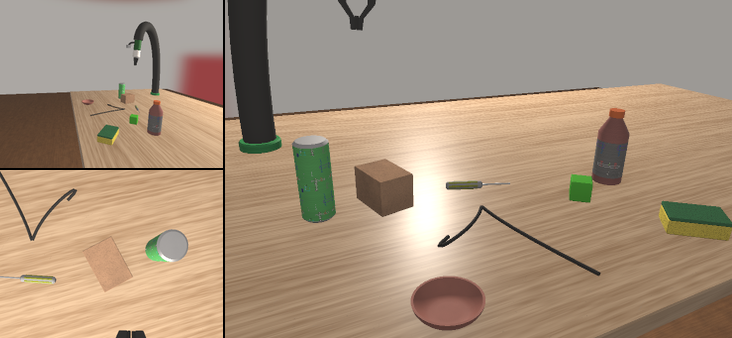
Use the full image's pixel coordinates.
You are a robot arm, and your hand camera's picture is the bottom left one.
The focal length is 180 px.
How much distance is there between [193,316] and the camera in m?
0.405

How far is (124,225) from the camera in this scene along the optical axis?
0.419m

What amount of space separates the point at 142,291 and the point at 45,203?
11.49 inches

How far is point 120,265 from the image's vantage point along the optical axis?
1.158ft

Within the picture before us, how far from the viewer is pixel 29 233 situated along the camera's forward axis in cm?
42.2

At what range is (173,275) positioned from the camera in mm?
410

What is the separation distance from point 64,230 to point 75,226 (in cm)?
2.6

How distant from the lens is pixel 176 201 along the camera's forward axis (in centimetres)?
41.5

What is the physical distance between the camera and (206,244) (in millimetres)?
409

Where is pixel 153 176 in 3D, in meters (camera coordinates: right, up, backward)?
(0.098, 0.179, -0.419)

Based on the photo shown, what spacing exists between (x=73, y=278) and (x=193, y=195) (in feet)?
1.116

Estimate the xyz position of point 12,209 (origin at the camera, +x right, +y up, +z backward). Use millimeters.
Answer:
(-208, 93, -430)

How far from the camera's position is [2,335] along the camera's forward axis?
1.389 ft

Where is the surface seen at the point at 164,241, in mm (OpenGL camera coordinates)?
(85, 20, -281)

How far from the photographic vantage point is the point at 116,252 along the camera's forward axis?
35.4 cm
